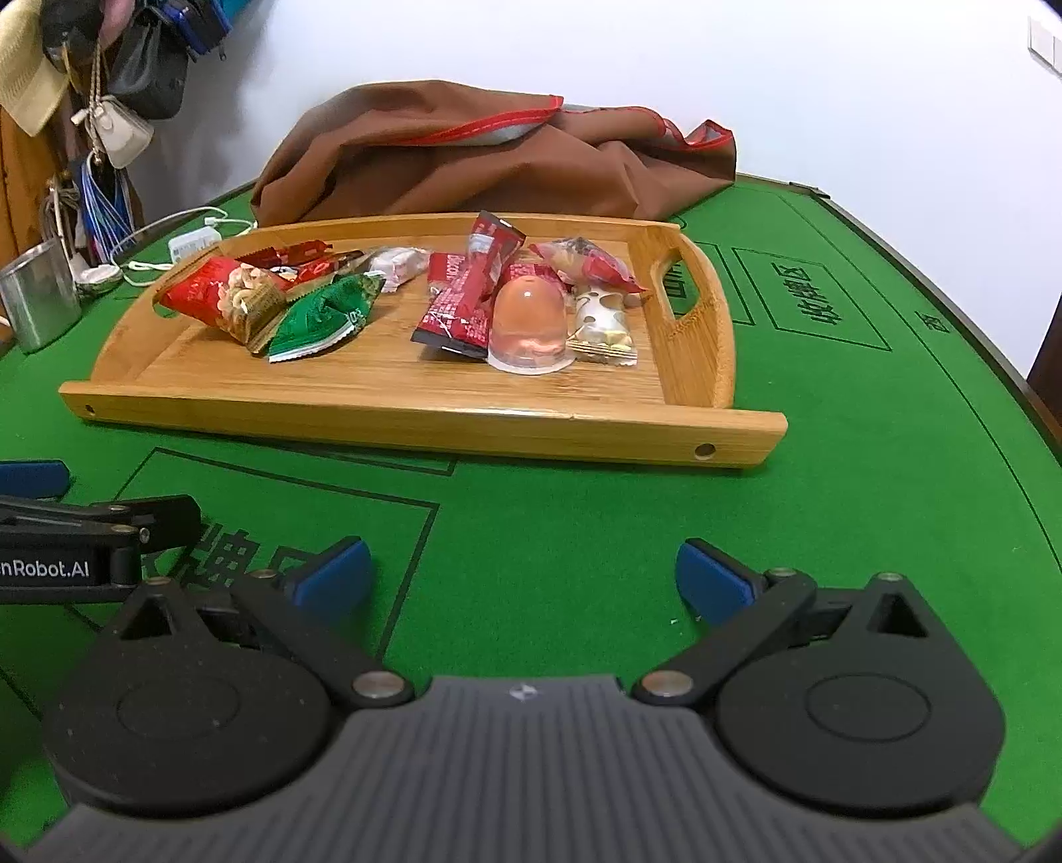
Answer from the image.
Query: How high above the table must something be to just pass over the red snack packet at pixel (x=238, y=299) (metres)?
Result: About 0.051 meters
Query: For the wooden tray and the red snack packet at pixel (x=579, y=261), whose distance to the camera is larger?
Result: The red snack packet
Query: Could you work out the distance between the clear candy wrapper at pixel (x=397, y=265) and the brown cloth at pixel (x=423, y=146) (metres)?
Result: About 0.142 meters
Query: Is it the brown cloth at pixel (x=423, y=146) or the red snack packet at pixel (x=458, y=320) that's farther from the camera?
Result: The brown cloth
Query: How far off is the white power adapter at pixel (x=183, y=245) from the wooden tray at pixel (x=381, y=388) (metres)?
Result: About 0.345 meters
